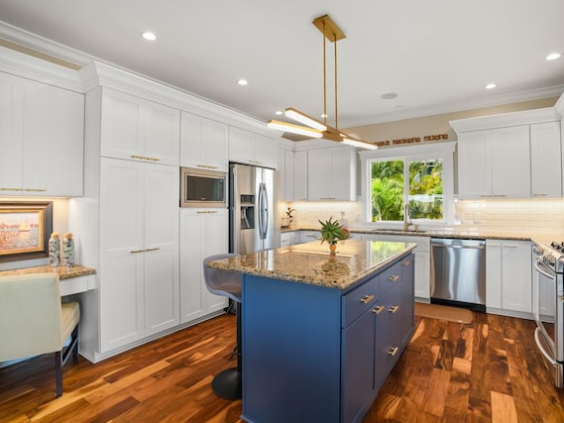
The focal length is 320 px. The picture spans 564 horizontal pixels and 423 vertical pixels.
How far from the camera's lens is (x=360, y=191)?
5484 millimetres

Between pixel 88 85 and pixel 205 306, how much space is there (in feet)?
8.26

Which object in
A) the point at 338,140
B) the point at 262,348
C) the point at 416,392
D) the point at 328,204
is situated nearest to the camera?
the point at 262,348

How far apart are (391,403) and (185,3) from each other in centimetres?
322

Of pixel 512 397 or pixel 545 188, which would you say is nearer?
pixel 512 397

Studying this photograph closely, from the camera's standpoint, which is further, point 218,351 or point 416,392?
point 218,351

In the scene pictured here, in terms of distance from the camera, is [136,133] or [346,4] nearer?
[346,4]

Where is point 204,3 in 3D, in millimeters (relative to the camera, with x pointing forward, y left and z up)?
(2405, 576, 1559)

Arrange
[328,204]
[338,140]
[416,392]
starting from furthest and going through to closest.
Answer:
[328,204], [338,140], [416,392]

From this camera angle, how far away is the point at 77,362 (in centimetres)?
279

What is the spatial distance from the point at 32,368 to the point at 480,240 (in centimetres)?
484

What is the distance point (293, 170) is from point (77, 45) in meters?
3.71

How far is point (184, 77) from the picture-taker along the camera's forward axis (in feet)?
12.3

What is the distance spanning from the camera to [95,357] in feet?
9.11

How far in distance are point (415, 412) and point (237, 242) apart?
8.48ft

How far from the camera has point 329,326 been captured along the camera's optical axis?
1.63 metres

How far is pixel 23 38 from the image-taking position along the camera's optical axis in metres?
2.80

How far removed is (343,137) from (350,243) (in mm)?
1070

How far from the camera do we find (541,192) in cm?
389

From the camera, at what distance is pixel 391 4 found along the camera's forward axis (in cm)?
239

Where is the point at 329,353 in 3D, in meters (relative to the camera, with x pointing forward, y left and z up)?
(1.63, -0.24, -0.72)

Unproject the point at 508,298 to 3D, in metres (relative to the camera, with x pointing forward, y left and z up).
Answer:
(3.85, -2.77, -1.06)

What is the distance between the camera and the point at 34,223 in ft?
9.50
